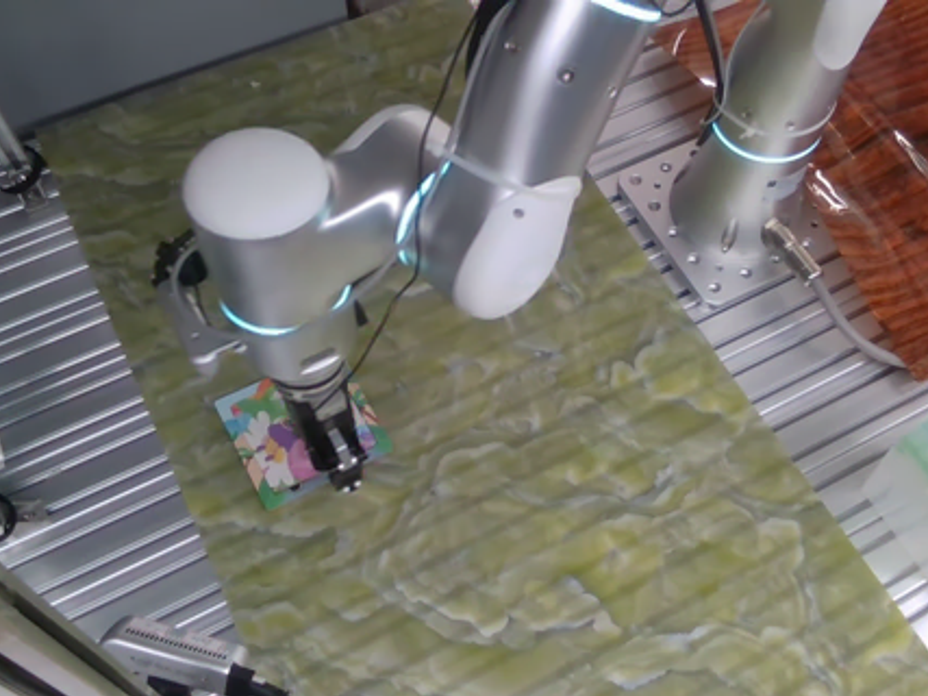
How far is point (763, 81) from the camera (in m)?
1.000
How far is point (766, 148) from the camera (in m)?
1.070
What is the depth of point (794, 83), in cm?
98.7
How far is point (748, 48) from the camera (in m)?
1.001
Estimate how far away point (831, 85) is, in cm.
100.1
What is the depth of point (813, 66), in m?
0.964
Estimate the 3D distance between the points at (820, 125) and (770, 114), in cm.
6.7
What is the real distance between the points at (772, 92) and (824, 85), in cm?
5.0
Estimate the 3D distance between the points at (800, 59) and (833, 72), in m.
0.043
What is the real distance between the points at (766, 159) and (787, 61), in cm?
13.3
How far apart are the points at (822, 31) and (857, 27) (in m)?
0.035
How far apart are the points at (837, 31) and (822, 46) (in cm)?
2.7
